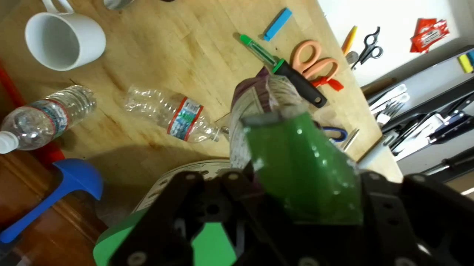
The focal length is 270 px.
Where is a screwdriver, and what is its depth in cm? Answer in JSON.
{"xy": [282, 69], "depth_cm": 47.4}
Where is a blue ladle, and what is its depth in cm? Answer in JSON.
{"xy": [81, 176], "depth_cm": 39.5}
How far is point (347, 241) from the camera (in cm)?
8.8
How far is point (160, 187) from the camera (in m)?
0.515
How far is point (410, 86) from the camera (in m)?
0.691
